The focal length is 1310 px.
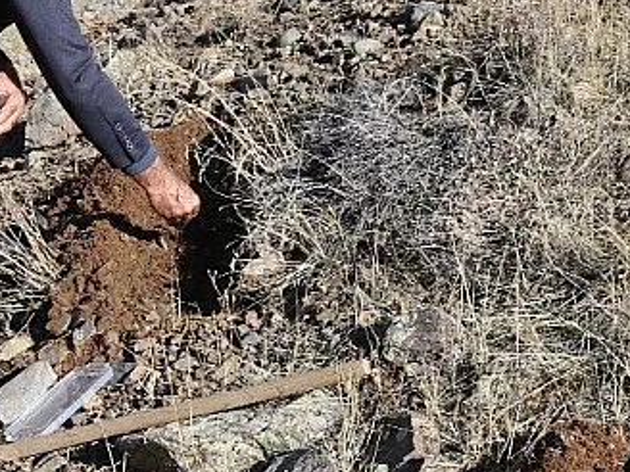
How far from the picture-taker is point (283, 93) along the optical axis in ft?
15.3

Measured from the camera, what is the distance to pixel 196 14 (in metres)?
6.14

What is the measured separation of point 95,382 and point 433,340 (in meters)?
0.93

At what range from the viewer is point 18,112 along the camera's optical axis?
3.80 m

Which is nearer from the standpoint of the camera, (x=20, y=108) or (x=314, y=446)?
(x=314, y=446)

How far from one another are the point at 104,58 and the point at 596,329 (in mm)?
2920

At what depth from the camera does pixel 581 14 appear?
467 cm

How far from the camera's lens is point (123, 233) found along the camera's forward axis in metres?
3.97

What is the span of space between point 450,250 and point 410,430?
68cm

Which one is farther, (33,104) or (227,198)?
(33,104)

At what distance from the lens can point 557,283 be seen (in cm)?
350

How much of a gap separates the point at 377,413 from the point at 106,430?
0.69m

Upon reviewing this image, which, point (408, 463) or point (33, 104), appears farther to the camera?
point (33, 104)

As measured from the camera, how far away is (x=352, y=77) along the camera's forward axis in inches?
185

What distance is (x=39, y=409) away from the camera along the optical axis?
354 centimetres

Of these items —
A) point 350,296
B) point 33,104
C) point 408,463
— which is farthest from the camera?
point 33,104

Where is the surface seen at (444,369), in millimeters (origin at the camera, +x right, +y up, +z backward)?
(323, -334, -3324)

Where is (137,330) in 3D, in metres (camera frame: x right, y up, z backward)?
(-0.51, -0.27, -3.72)

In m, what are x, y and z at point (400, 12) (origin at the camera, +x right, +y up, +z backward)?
(0.34, 0.89, -5.20)

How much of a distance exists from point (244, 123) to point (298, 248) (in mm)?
730

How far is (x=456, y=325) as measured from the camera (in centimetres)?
335

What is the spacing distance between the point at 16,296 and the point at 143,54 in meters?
1.70

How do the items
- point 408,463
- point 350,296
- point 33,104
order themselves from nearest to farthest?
point 408,463
point 350,296
point 33,104
